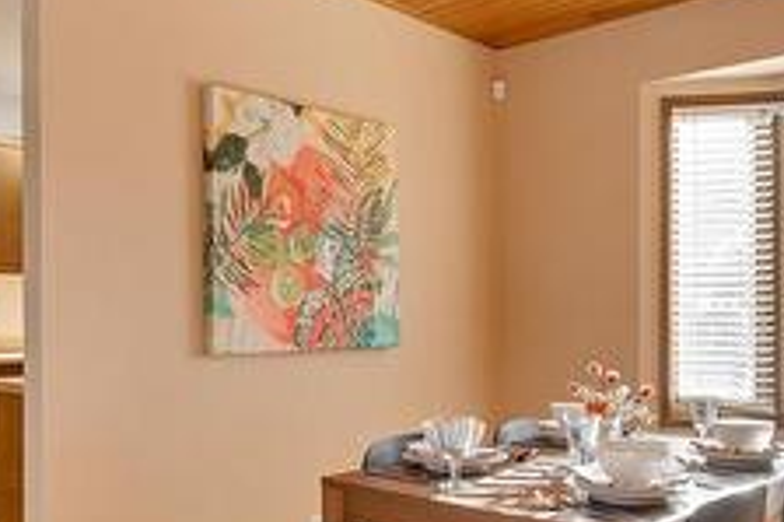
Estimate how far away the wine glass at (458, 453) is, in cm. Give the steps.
Opposite edges: (456, 415), (456, 484)
Actual size ≈ 17.5 cm
Size in the image = 484 - 415 = 69 px
Focal length ≈ 850 px
Depth = focal length · actual size / size in the image = 850 · 17.5 / 69 = 215.6 cm
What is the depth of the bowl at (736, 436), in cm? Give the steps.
Opposite edges: (706, 434), (775, 438)
Actual size ≈ 18.8 cm
Size in the image = √((775 - 706)² + (438 - 434)²) = 69 px
Depth = focal length · actual size / size in the image = 850 · 18.8 / 69 = 231.6 cm
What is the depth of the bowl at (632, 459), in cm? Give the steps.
Opposite edges: (597, 463), (676, 463)
Actual size ≈ 17.3 cm
Size in the image = 676 - 597 = 79 px
Depth = focal length · actual size / size in the image = 850 · 17.3 / 79 = 186.1 cm
